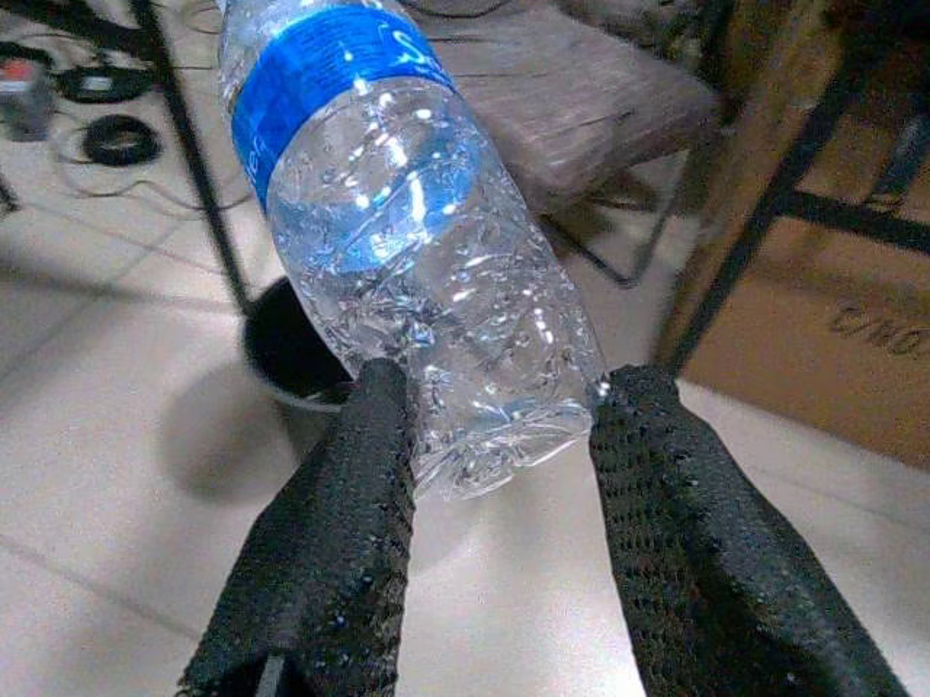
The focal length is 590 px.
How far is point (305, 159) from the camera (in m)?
0.12
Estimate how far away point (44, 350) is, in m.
0.97
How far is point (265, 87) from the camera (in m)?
0.12
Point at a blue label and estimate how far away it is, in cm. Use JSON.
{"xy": [340, 47], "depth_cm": 12.1}
